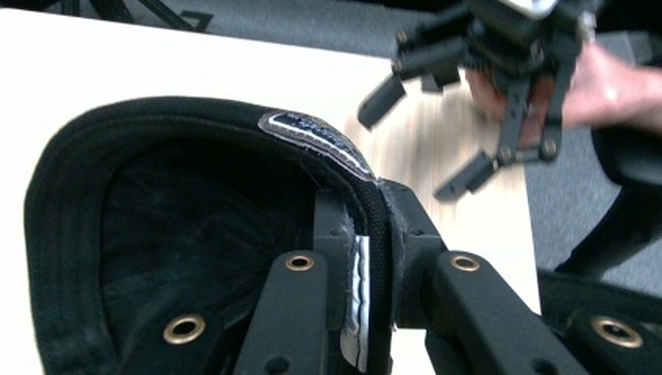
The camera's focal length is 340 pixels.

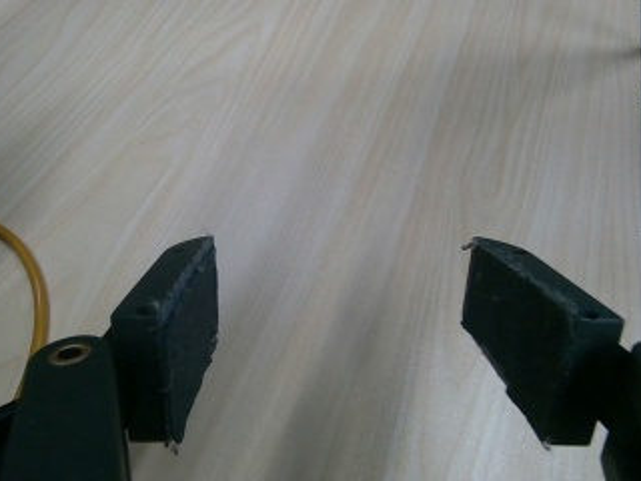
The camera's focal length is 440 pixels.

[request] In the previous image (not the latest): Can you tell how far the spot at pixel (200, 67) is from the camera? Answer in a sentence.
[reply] Looking through the camera, the spot at pixel (200, 67) is about 35.2 centimetres away.
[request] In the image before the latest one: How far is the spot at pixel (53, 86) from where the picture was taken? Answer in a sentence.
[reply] The estimated depth of the spot at pixel (53, 86) from the camera is 33.5 centimetres.
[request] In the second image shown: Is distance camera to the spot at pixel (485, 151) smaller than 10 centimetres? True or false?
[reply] false
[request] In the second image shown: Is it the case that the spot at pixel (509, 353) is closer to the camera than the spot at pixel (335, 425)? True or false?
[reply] true
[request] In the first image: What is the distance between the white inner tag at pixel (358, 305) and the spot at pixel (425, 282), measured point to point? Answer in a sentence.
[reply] The direct distance between the white inner tag at pixel (358, 305) and the spot at pixel (425, 282) works out to 1.7 centimetres.
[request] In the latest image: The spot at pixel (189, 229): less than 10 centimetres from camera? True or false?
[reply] false
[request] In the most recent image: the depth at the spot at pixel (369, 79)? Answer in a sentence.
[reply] The camera depth at the spot at pixel (369, 79) is 26.3 centimetres.
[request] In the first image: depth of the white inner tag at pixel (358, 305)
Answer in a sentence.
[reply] The white inner tag at pixel (358, 305) lies at roughly 8.3 centimetres from the camera.
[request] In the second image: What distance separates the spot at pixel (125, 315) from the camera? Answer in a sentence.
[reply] The spot at pixel (125, 315) has a depth from the camera of 7.0 centimetres.
